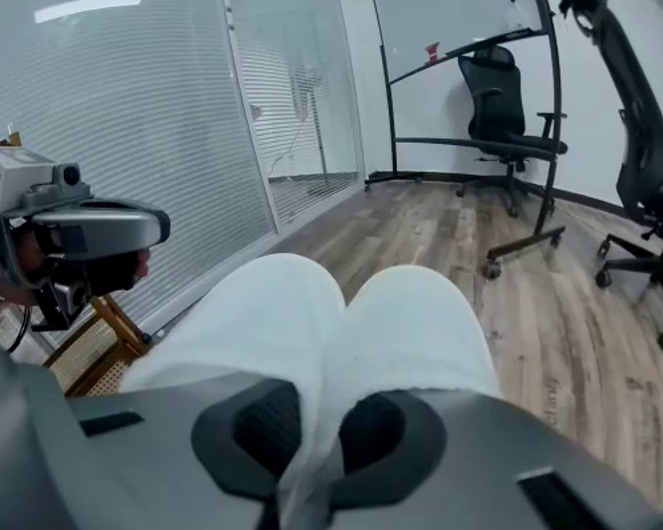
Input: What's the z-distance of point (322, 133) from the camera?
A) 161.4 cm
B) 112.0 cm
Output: B
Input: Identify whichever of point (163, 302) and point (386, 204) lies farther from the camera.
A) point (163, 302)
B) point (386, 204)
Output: B
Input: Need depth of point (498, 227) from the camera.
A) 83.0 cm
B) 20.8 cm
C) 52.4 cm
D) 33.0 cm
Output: A
